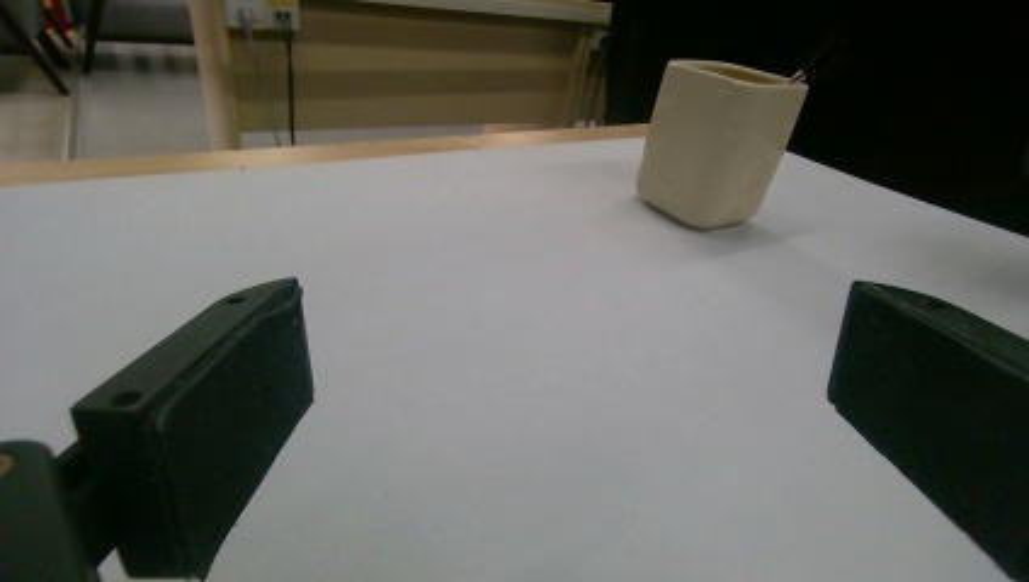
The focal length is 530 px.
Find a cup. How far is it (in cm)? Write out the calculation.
Position in the image: (726, 110)
Endpoints: (651, 126), (777, 164)
Span in the image = √((777 − 651)² + (164 − 126)²) = 132 px
Actual span ≈ 9.5 cm
Distance from the camera = focal length × actual span / span in the image = 530 × 9.5 / 132 = 38.1 cm
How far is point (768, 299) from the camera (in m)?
0.320
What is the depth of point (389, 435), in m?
0.197
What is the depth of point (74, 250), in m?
0.263
